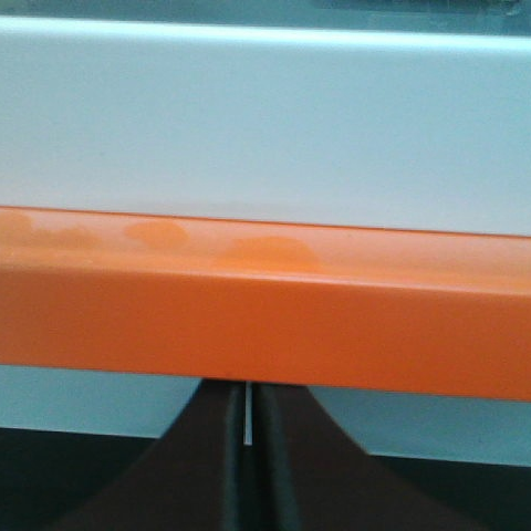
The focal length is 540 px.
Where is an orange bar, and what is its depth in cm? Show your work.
Location: (243, 322)
Edges: (238, 378), (247, 224)
Size in pixels = sqrt((247 - 238)^2 + (378 - 224)^2) = 154 px
Actual size ≈ 3.0 cm
Distance = focal length * actual size / size in pixels = 540 * 3.0 / 154 = 10.5 cm
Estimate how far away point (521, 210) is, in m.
0.106
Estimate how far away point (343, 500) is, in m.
0.064
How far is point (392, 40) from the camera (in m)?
0.094
